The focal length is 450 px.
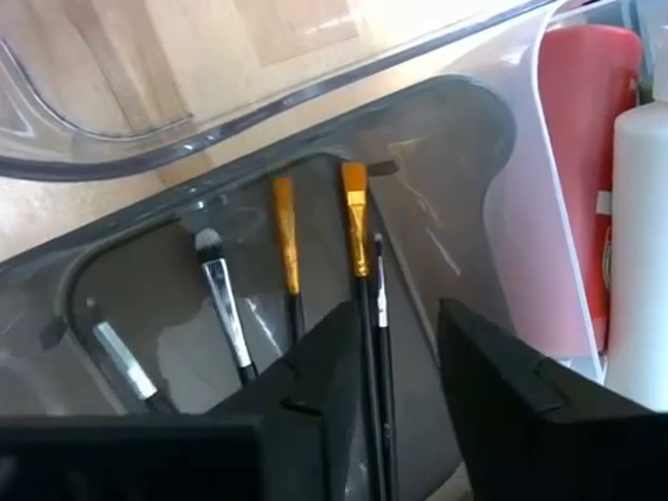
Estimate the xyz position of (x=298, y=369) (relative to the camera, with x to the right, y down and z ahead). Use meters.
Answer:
(-0.005, 0.019, 0.071)

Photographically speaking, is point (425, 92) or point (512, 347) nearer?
point (512, 347)

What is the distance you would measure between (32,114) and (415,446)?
20.2 cm

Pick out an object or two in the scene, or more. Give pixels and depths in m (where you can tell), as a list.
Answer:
- orange ferrule (356, 209): 0.188 m
- grey see-through bin (75, 313)

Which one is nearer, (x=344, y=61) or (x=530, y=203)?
(x=530, y=203)

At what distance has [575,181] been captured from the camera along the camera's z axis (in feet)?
0.575

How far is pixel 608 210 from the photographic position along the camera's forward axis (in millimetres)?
174

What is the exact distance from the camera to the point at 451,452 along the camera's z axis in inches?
8.87

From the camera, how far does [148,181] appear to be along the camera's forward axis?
0.160 meters

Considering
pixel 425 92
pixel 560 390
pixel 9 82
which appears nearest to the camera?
pixel 560 390

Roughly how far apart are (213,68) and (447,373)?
0.133 meters

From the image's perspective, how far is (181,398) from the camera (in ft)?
0.565

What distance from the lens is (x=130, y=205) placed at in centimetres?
15.9

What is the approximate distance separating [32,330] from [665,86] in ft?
0.721

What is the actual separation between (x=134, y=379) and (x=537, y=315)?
0.143 metres

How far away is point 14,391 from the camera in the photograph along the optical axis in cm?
15.2

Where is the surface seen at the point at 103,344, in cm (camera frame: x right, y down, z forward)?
(-7.8, 3.2, 16.0)

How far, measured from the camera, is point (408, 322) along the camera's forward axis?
207mm
